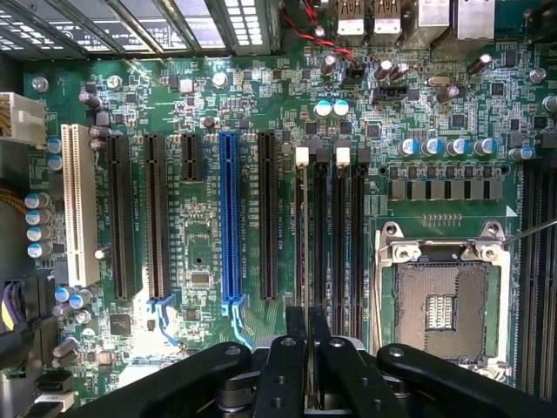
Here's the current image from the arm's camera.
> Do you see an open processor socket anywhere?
Yes.
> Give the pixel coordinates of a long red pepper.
Long red pepper not found.
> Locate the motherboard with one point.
x=209, y=96
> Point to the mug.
No mug in this image.
